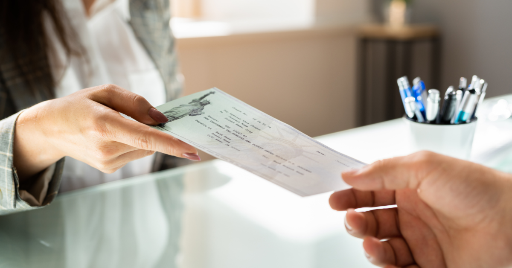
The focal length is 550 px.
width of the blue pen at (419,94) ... 1.2 centimetres
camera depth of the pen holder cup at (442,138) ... 66.3 centimetres
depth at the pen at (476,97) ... 65.6 centimetres
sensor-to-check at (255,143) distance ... 50.4 centimetres
